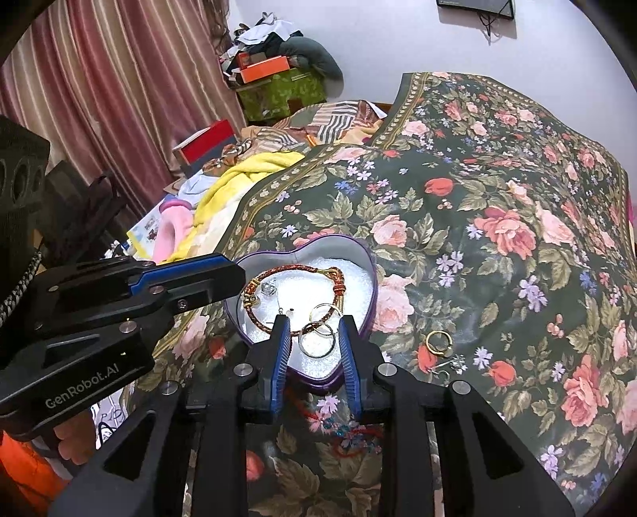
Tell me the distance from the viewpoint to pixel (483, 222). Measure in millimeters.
163
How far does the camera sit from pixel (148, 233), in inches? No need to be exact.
27
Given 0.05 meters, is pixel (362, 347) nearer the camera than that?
No.
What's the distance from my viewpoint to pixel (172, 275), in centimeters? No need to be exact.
11
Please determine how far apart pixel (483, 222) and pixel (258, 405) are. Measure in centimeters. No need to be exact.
20
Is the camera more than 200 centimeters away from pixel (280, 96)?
No.
